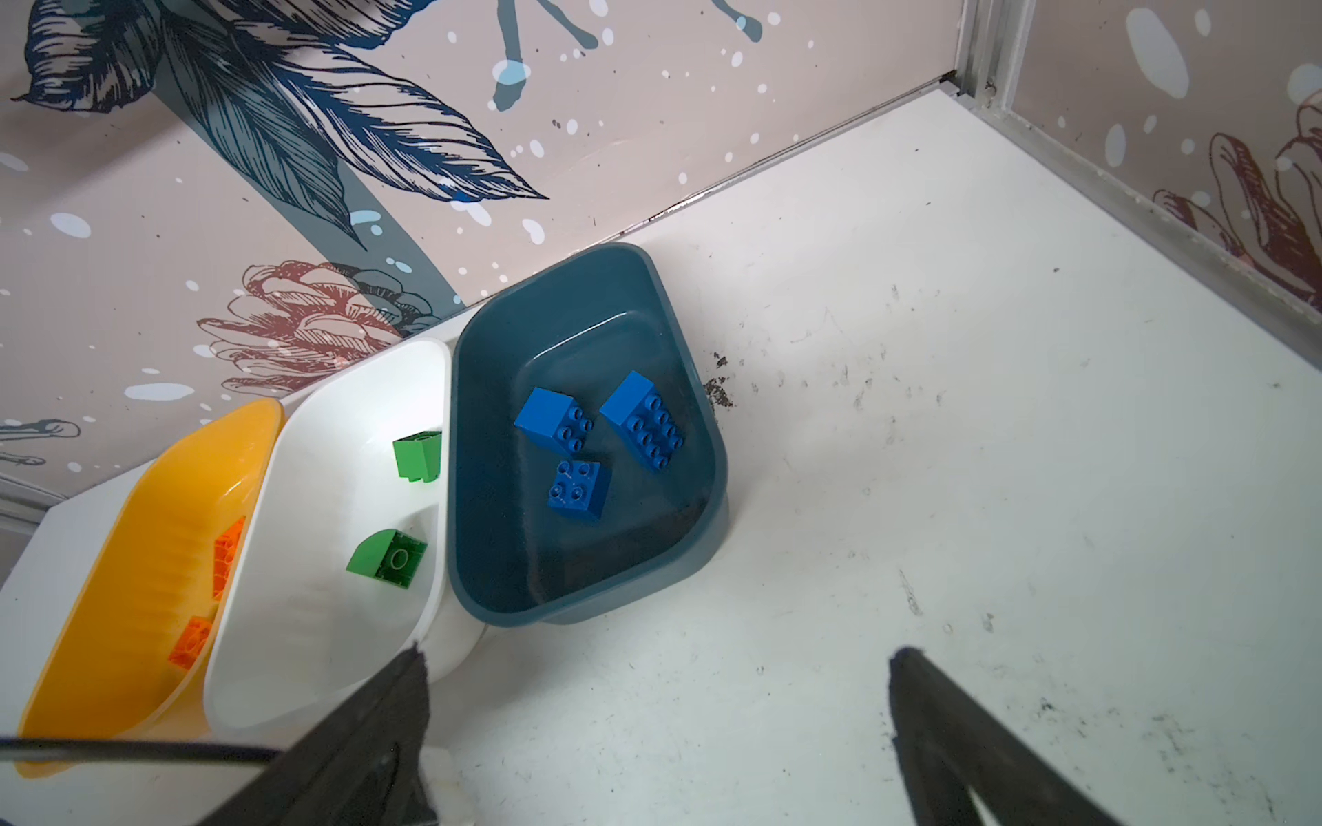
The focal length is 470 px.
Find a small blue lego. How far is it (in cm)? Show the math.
Position in the image: (553, 420)
Edge pixels: (524, 405), (585, 436)
Apparent size = sqrt((585 - 524)^2 + (436 - 405)^2) = 68 px
Real size ≈ 4.9 cm
Depth = focal length * real size / apparent size = 470 * 4.9 / 68 = 33.9 cm
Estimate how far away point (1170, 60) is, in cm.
29.9
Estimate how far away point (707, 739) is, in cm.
23.2
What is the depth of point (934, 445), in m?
0.267
